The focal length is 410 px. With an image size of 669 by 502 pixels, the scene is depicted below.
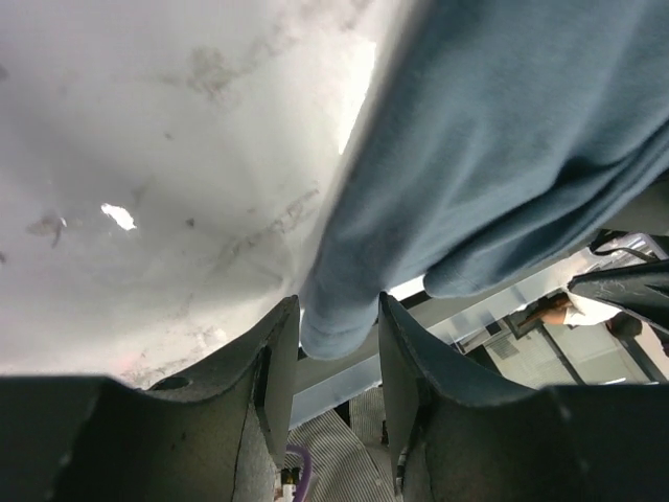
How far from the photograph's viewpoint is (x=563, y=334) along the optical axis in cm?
396.8

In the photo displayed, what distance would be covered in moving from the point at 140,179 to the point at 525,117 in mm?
88

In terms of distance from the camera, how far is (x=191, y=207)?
0.09 metres

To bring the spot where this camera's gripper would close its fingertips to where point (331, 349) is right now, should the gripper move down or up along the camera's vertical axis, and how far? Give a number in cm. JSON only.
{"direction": "down", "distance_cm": 2.4}

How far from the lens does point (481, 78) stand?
0.275 feet

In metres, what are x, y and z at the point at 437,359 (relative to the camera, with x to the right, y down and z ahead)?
(0.021, 0.024, 0.091)

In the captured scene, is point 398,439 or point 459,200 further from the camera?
point 459,200

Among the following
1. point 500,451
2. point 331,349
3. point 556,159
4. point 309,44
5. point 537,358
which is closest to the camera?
point 500,451

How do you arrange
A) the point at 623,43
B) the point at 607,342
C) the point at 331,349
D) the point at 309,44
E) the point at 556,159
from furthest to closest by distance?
the point at 607,342 → the point at 331,349 → the point at 556,159 → the point at 623,43 → the point at 309,44

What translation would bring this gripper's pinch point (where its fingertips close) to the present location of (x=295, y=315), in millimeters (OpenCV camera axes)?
(-13, 1, -18)

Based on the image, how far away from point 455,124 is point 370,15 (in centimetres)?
3.6

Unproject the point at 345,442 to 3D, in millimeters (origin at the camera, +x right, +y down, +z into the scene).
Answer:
(12, 468, 1005)

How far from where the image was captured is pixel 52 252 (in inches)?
3.19

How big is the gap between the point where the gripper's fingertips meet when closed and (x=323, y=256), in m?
0.02

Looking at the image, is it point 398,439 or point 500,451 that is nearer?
point 500,451

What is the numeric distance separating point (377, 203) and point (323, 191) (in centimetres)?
1.6

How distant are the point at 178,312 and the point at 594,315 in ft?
10.40

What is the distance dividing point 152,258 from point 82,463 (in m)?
0.07

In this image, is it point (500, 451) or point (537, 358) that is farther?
point (537, 358)

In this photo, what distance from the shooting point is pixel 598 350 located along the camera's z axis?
3.77 m

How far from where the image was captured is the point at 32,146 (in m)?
0.06

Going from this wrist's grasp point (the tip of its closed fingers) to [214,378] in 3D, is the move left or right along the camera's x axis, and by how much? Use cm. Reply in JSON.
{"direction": "left", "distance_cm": 2.2}

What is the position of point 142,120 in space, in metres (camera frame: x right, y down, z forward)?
(-0.032, -0.021, 0.066)

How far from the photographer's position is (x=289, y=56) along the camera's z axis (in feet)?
0.23

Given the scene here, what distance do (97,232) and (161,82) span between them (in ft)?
0.12

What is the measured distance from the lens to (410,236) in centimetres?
13.3

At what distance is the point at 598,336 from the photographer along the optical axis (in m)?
3.79
